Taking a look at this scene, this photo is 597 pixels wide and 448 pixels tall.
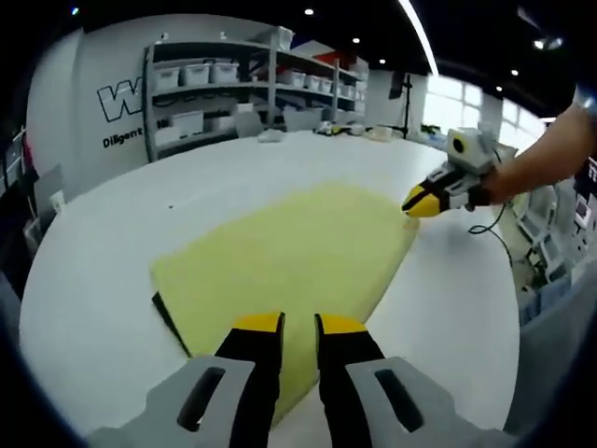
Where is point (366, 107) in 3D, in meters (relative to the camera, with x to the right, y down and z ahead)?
(1.852, -3.358, 4.838)

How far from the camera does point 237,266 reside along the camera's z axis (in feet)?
0.679

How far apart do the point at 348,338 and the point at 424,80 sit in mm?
6329

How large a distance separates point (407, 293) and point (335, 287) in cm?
8.1

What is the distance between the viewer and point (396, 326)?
150 millimetres

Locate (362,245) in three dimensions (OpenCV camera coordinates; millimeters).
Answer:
(78, 29, 248)

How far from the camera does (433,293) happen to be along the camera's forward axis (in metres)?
0.179

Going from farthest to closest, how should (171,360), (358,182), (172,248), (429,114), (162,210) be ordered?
(429,114) > (358,182) > (162,210) > (172,248) > (171,360)

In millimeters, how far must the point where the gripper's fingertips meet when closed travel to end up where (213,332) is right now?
84

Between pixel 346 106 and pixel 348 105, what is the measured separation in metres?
0.063

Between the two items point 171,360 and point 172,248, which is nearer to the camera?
point 171,360

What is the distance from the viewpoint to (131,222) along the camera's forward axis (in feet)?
0.894

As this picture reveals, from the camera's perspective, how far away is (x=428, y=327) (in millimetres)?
144

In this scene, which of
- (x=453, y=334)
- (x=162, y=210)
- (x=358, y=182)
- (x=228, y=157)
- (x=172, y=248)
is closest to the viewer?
(x=453, y=334)

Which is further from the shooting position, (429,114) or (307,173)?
(429,114)

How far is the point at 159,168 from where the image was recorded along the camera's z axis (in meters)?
0.575

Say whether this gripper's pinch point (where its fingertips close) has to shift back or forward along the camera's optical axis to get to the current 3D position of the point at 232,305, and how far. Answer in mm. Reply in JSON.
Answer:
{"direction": "forward", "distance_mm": 39}

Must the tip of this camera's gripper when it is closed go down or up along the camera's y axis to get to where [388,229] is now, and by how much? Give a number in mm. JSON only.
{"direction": "up", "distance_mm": 42}

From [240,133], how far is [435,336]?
7.208 feet

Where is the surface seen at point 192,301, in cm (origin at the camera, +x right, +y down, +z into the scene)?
(-10.6, 7.5, 16.0)

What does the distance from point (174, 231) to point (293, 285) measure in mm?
205

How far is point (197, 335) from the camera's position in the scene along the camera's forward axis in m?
0.131

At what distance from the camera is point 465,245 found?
0.821 feet

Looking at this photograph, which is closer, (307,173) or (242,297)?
(242,297)

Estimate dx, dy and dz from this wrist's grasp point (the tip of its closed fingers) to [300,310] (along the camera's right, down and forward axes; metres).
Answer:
(0.001, 0.027, 0.042)

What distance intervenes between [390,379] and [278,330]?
0.056 metres

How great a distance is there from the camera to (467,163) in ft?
0.681
